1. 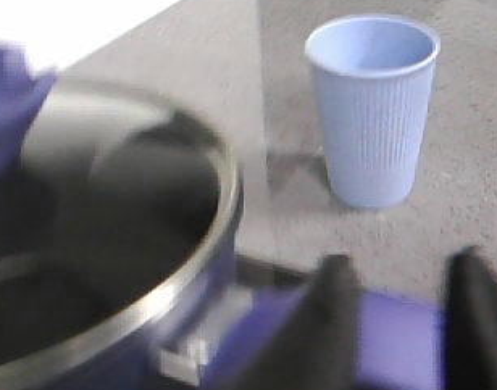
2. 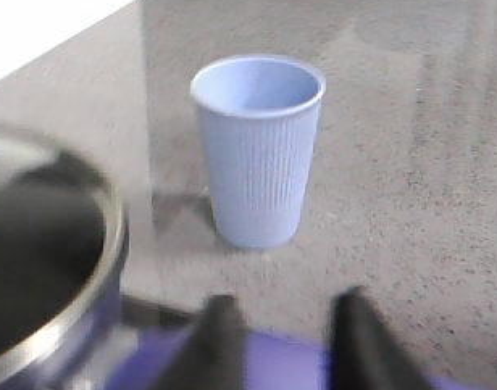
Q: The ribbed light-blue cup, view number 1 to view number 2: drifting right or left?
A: left
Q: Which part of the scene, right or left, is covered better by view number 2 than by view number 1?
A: right
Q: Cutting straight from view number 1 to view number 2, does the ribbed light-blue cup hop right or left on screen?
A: left
